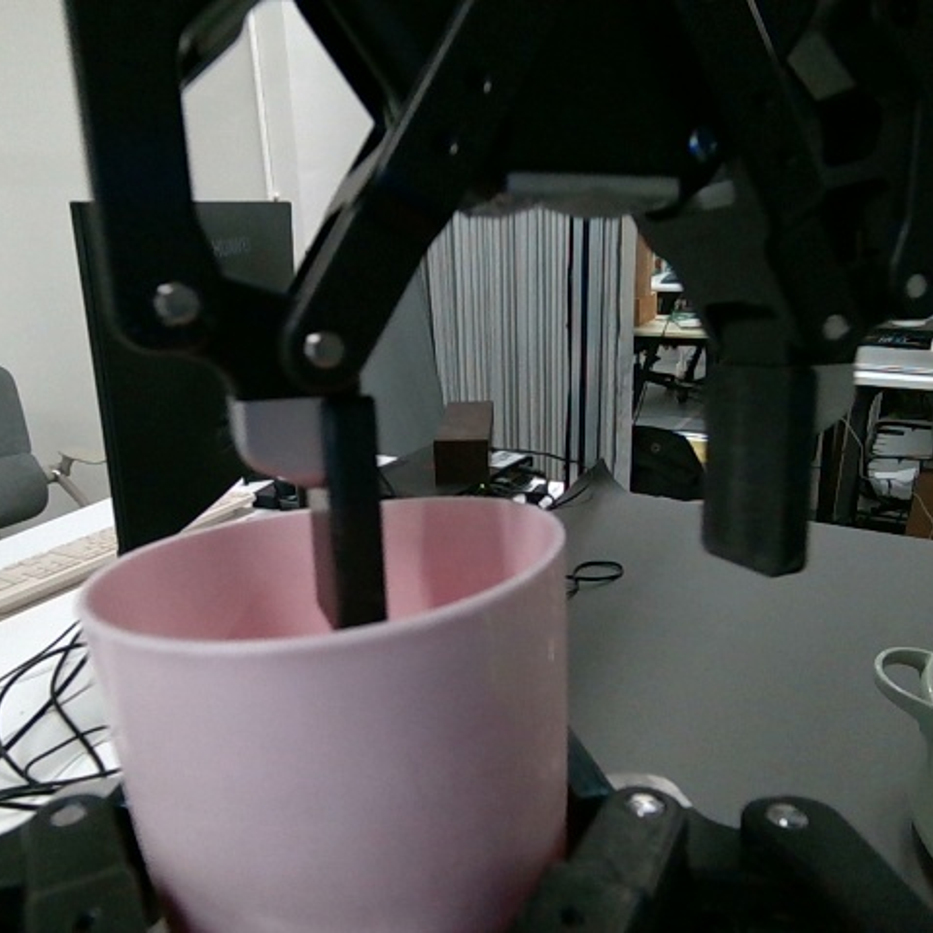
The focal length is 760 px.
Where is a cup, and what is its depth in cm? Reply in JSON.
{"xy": [364, 778], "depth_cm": 8.6}
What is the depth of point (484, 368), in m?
1.450
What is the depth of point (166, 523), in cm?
75.2
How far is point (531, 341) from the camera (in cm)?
131.7
